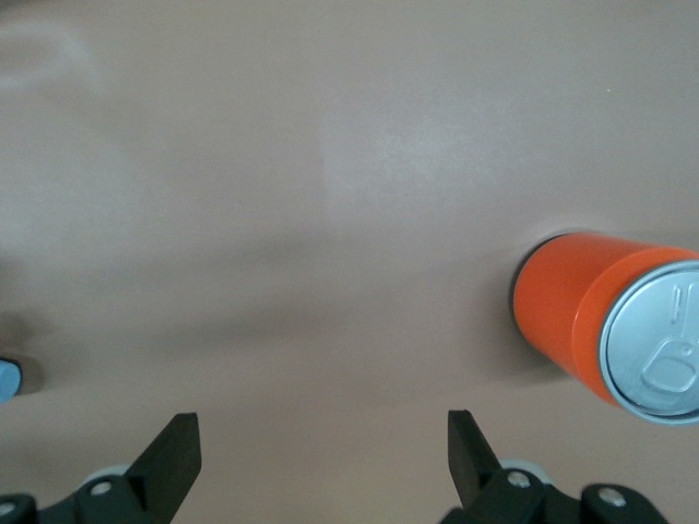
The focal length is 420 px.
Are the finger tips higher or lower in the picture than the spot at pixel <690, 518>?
higher

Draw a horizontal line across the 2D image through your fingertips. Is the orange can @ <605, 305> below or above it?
above

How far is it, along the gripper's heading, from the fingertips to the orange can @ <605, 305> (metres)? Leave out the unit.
0.239

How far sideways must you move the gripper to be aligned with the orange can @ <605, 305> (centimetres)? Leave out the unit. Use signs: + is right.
25.7

